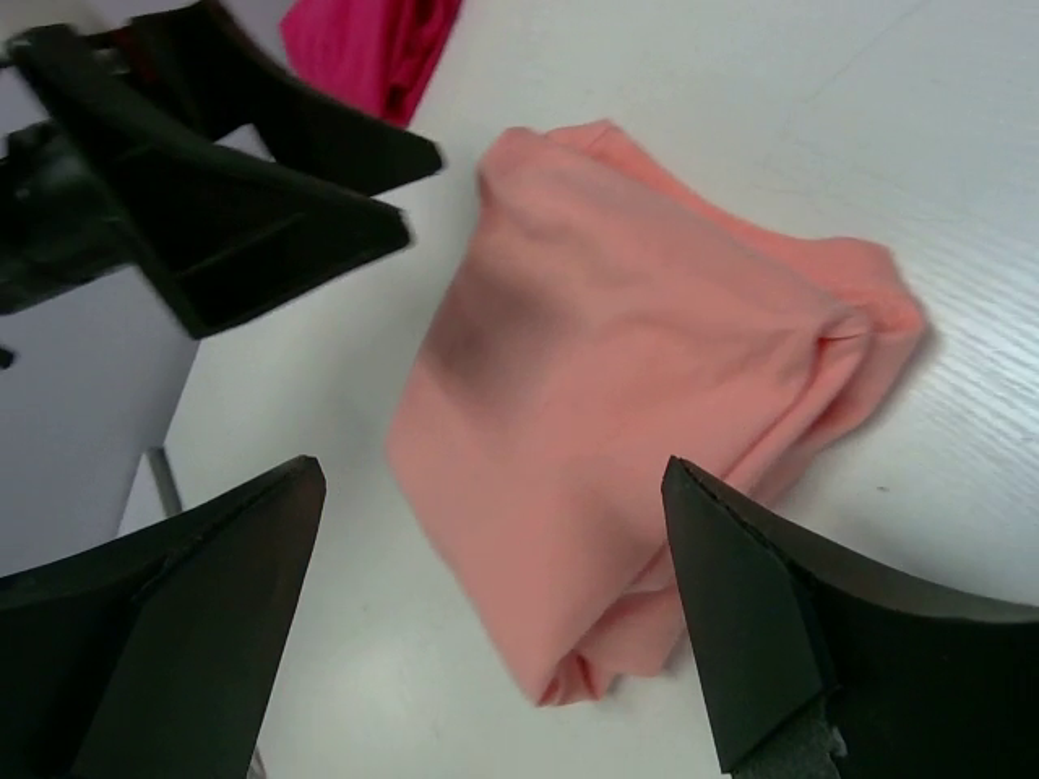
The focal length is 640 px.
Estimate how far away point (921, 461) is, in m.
0.223
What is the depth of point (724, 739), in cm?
10.6
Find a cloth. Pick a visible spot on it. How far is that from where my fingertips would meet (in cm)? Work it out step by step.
Where the fingertips would meet: pixel (493, 470), depth ~ 14.9 cm
Cloth: pixel (622, 328), depth ~ 26.6 cm
Forward = object depth - fingertip depth = 26.6 - 14.9 = 11.7 cm
Right of the fingertips ~ 4.9 cm
Down from the fingertips ~ -4.6 cm
Straight-line distance = sqrt(forward**2 + right**2 + down**2) = sqrt(11.7**2 + 4.9**2 + (-4.6)**2) = 13.5 cm
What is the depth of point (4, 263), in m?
0.256
